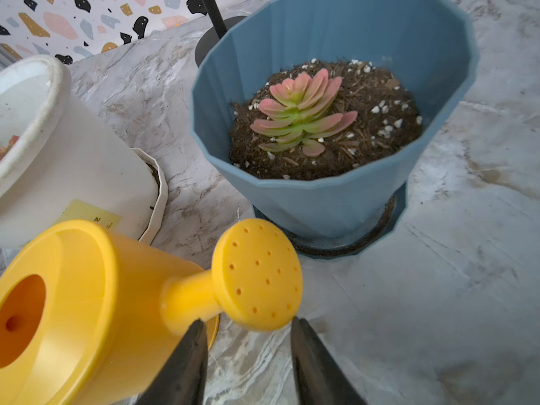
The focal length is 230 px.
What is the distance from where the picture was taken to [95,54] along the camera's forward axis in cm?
51.4

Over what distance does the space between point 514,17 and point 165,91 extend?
0.434 metres

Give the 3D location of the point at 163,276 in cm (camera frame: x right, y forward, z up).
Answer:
(-6.7, 13.5, -4.3)

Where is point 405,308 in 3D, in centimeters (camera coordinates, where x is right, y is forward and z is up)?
(9.7, 17.5, -7.2)

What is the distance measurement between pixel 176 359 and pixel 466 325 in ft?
0.619

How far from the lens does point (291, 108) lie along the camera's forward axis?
14.6cm

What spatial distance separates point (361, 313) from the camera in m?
0.180

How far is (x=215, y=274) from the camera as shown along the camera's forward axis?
83 millimetres

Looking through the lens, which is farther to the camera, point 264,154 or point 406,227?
point 406,227

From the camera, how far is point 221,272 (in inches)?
3.21

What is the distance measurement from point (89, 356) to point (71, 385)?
0.47 inches

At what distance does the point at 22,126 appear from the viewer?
0.731 feet

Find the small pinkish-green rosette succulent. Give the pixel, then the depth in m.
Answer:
(302, 115), 0.147 m

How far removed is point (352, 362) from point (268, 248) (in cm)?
12.9

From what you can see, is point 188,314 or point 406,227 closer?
point 188,314

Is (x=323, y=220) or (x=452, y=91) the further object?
(x=323, y=220)

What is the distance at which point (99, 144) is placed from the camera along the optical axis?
0.189 m

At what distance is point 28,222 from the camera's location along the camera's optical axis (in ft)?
0.507
